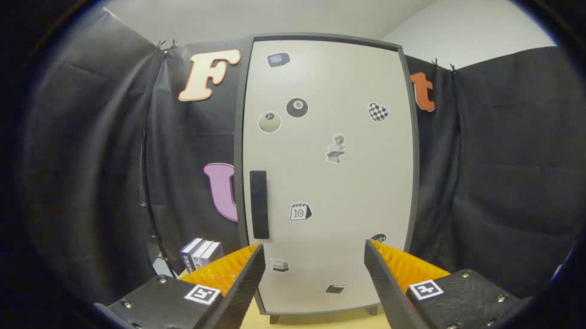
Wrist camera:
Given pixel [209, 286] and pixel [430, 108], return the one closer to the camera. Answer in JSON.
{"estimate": "pixel [209, 286]"}
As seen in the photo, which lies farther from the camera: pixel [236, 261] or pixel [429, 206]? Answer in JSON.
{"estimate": "pixel [429, 206]"}
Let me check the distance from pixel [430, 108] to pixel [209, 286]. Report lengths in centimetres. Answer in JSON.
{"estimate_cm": 72.5}
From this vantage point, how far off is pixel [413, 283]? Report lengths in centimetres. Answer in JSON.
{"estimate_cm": 6.6}
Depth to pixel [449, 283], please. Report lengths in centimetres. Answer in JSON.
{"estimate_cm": 4.9}
